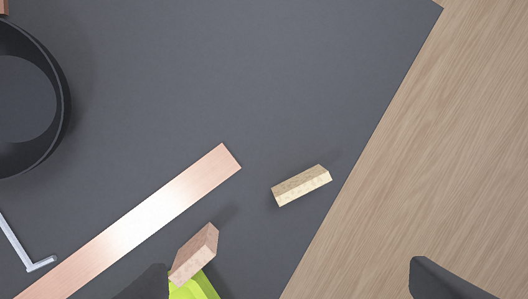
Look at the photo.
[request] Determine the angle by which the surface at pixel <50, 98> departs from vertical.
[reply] 90 deg
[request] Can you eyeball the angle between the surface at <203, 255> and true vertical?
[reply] 90 deg
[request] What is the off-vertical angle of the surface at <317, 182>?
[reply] 89 deg
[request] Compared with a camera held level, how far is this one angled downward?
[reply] 80 deg
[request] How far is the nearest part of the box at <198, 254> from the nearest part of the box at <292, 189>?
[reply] 6.2 cm
